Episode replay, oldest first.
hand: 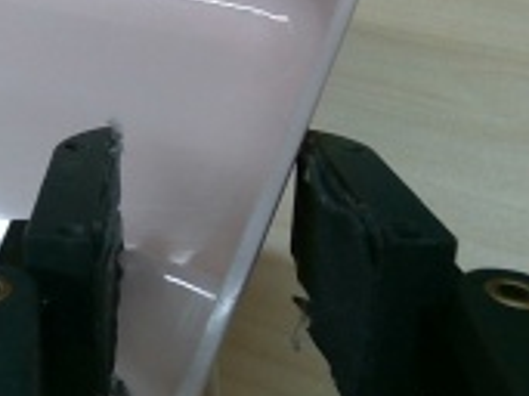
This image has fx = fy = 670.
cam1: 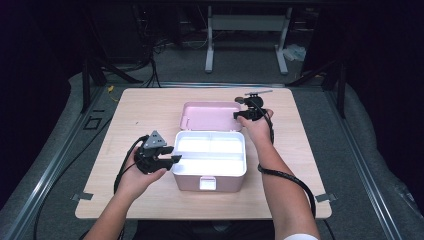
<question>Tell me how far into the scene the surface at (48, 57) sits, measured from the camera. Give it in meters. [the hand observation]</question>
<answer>0.161 meters</answer>
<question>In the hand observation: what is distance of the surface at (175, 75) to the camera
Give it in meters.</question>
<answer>0.159 meters</answer>
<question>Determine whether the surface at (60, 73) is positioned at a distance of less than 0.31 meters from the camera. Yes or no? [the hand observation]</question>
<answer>yes</answer>
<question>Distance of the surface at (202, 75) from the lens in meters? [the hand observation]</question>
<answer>0.159 meters</answer>
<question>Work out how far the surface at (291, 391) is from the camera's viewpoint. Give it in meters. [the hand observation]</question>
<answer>0.190 meters</answer>
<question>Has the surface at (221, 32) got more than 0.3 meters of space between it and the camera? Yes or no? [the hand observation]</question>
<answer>no</answer>
